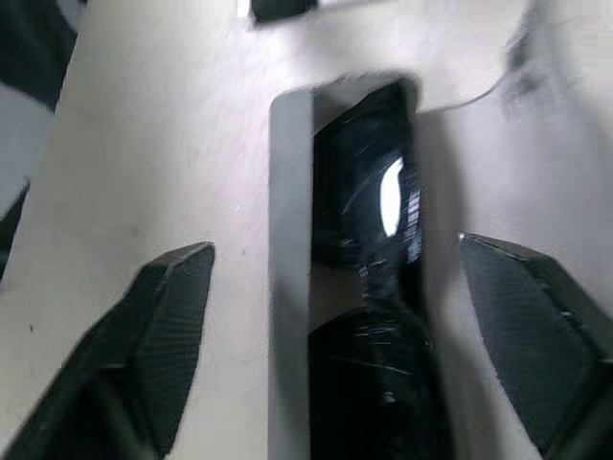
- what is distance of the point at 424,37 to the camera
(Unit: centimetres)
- 16.5 centimetres
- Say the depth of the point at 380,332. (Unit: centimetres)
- 9.8 centimetres
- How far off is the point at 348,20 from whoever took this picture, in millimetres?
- 179 millimetres
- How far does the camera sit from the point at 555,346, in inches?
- 2.5 inches
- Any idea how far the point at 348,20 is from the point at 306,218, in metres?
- 0.118 metres
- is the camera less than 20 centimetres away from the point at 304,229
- yes
